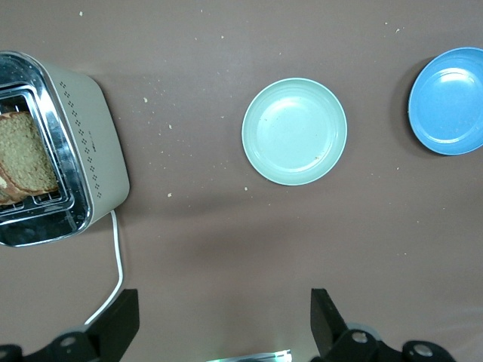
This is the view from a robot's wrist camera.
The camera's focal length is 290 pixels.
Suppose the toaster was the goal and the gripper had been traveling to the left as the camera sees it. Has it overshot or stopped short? Stopped short.
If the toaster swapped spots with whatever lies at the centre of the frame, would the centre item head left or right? Left.
